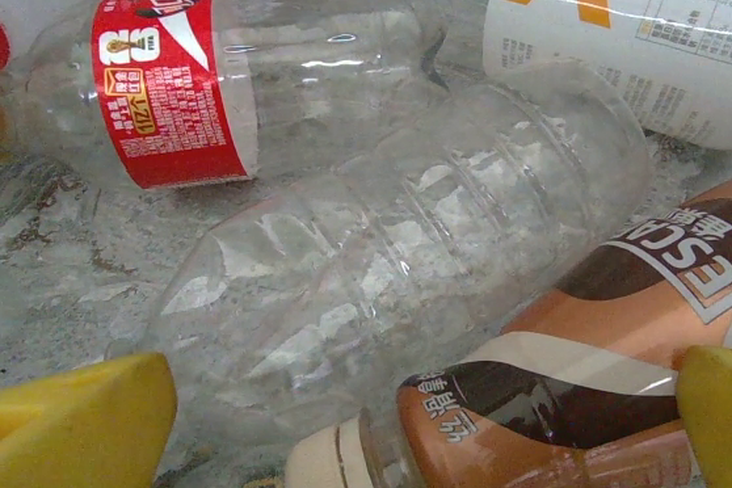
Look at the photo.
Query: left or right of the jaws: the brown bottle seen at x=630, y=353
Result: Right
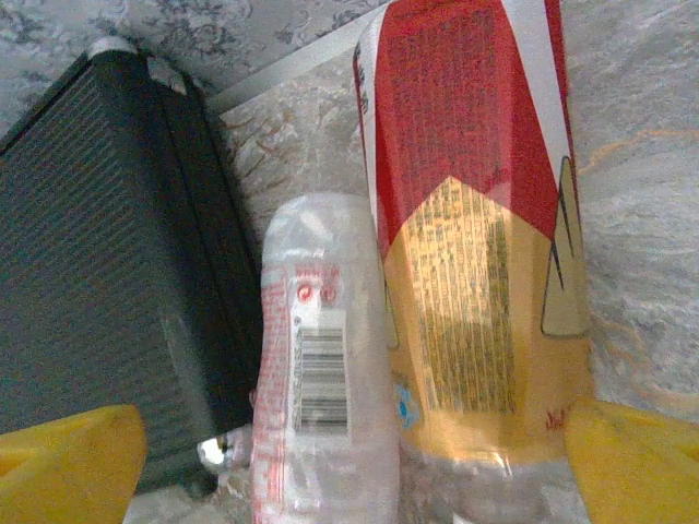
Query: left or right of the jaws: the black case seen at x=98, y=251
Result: Left
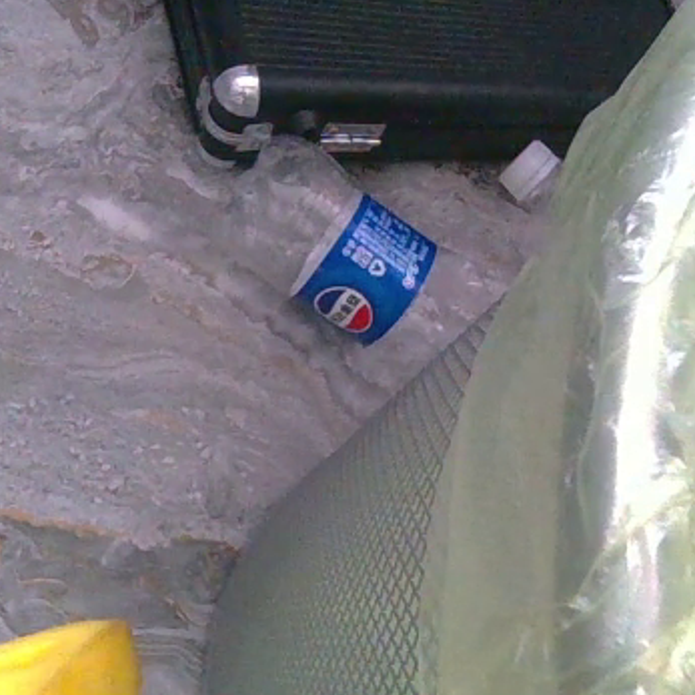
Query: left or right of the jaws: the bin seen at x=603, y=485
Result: Right
